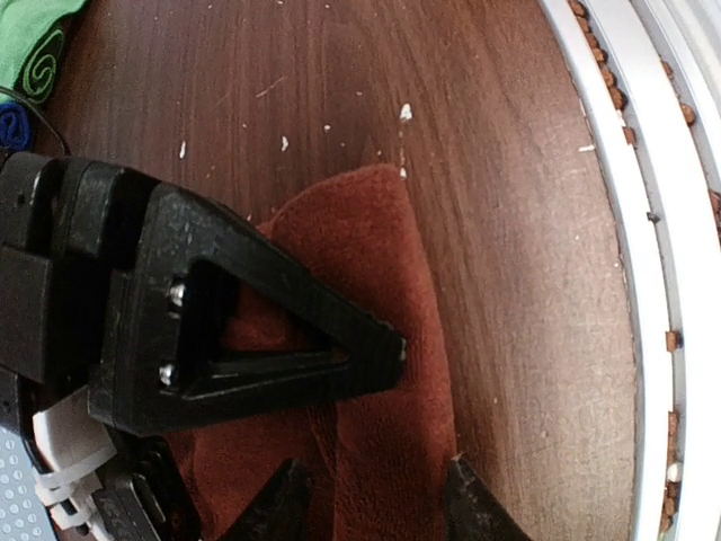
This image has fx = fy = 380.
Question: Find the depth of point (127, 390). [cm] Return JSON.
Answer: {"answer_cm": 8.0}

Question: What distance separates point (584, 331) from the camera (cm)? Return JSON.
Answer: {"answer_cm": 11.3}

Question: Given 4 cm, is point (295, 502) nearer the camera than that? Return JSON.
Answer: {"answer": false}

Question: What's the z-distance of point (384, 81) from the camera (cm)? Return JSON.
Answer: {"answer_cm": 13.9}

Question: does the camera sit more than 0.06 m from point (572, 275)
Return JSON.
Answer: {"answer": true}

